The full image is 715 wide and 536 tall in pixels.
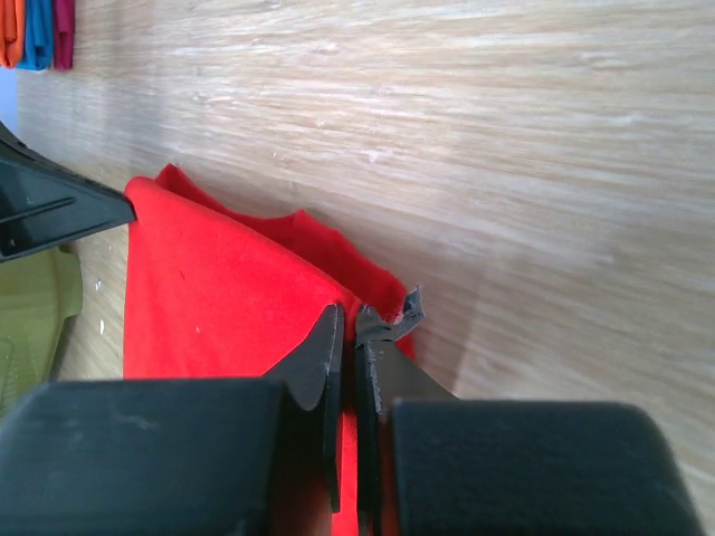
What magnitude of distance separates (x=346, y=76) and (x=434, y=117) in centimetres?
5.4

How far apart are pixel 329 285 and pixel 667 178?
0.111m

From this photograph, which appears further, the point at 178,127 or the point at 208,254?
the point at 178,127

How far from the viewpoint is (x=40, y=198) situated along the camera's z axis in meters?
0.268

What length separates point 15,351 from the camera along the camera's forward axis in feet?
1.550

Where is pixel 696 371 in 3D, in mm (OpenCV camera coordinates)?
(95, 29, 122)

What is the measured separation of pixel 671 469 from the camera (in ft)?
0.102

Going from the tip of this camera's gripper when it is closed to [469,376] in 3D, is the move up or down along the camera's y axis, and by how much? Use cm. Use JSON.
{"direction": "down", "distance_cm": 2.4}

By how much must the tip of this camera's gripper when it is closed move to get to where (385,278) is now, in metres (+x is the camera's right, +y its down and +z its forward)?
(0.014, -0.013, 0.035)

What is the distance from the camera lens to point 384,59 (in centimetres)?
18.6

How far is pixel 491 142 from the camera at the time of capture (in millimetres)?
157

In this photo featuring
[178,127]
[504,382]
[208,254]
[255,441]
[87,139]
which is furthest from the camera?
[87,139]

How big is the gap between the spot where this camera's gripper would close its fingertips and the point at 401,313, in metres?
0.032

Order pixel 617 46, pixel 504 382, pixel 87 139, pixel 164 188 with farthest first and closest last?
pixel 87 139 > pixel 164 188 > pixel 504 382 > pixel 617 46

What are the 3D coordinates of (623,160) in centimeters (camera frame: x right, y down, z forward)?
(7.9, -3.2, 13.0)

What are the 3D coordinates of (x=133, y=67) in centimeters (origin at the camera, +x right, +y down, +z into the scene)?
(-18.3, -16.2, 35.1)

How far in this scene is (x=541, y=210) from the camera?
147 mm

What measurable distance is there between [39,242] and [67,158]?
25.6 cm

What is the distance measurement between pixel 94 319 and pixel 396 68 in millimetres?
430

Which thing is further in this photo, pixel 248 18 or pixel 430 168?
pixel 248 18

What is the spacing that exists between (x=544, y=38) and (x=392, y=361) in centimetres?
11.9

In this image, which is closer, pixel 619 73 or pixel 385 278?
pixel 619 73

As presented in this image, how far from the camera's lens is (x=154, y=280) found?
0.910 ft

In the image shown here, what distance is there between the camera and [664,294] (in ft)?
0.412

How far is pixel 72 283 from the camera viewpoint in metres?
0.470

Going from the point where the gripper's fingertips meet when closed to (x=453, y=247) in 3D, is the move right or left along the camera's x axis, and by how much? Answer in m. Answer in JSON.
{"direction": "right", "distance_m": 0.039}
